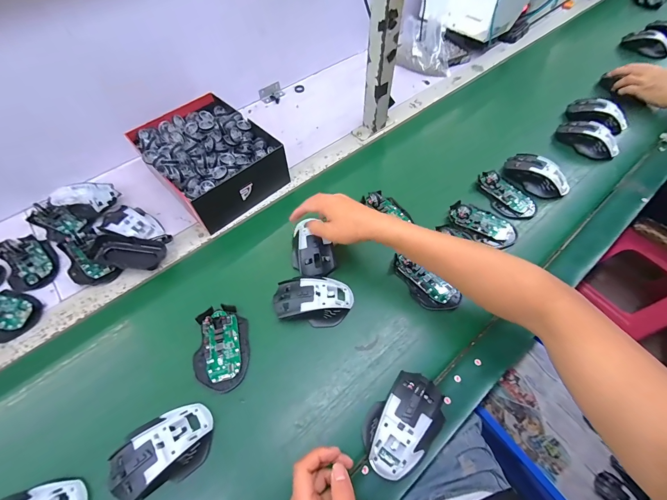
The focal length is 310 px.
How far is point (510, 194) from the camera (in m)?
0.553
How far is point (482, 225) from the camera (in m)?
0.521
